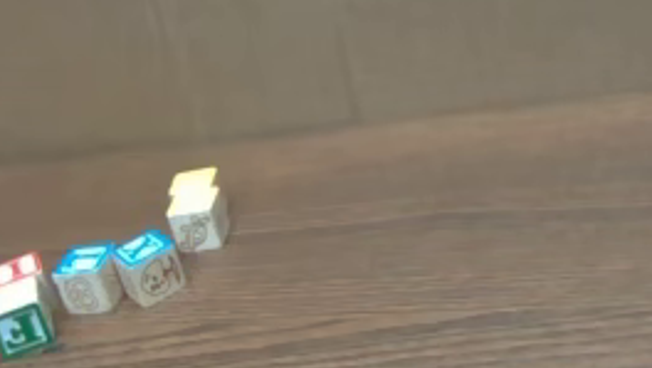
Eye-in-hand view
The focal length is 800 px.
### am i right that the point at (119, 132) is further from camera than the point at (440, 206)
Write 1 for yes and 0 for no.
1

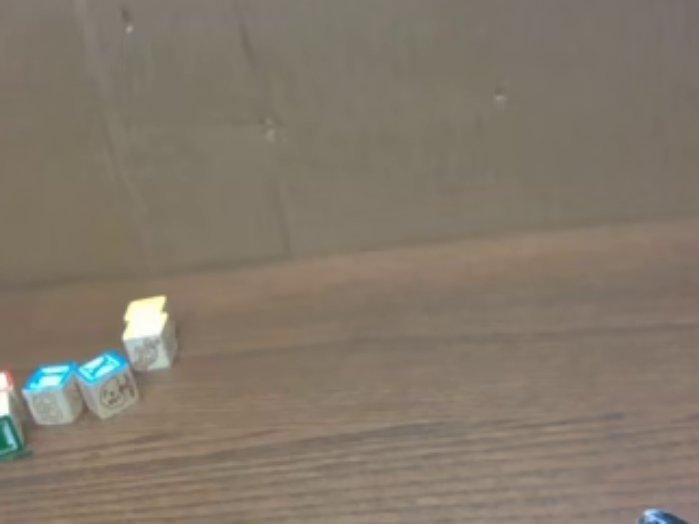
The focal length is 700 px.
### am i right that the point at (505, 14) is further from camera than the point at (1, 211)
Write 1 for yes and 0 for no.
0

